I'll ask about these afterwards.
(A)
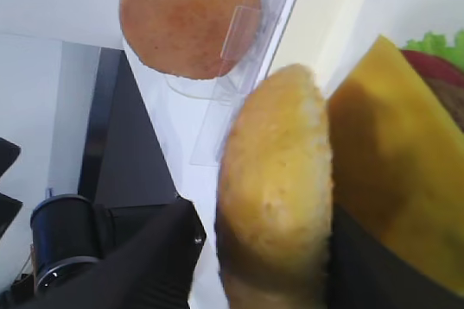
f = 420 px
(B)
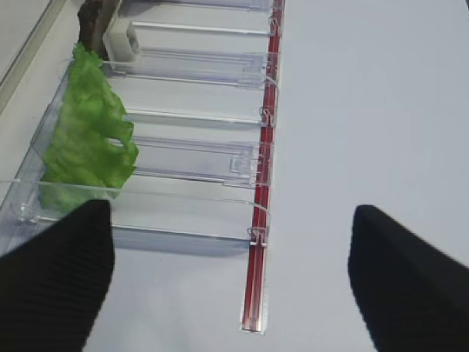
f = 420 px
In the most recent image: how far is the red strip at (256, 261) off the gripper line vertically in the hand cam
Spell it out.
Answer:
twelve centimetres down
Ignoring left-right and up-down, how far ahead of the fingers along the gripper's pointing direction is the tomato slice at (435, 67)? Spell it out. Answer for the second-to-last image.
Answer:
four centimetres
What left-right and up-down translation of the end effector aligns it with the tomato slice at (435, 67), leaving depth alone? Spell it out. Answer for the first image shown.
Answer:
six centimetres to the right and four centimetres up
